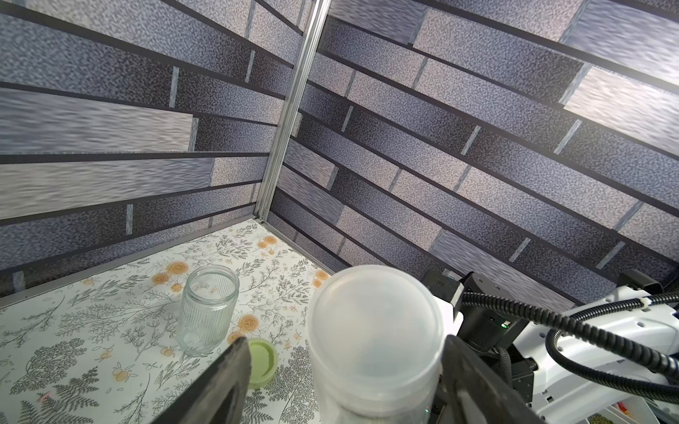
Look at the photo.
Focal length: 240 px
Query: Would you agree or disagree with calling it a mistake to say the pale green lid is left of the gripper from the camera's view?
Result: disagree
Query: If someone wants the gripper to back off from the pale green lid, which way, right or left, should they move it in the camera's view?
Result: right
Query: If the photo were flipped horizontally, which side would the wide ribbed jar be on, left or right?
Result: right
